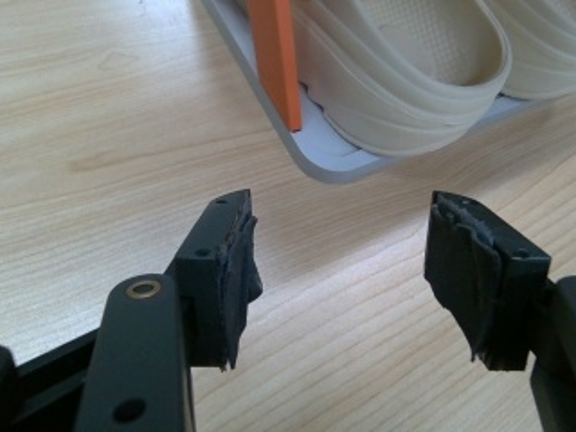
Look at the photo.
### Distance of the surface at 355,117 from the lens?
19.1 centimetres from the camera.

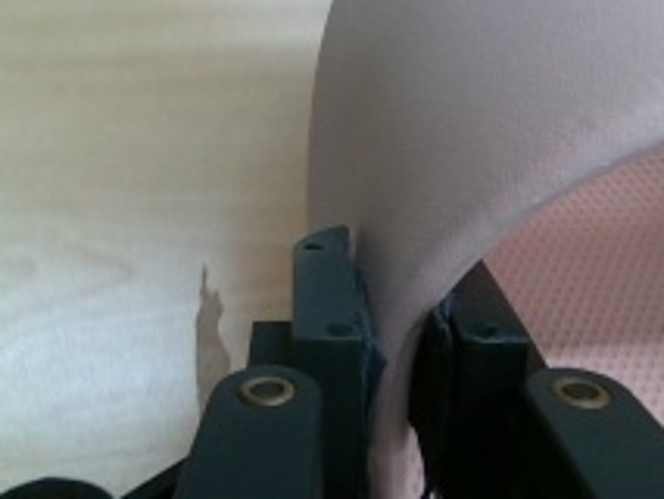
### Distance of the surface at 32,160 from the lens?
18.3 centimetres from the camera.

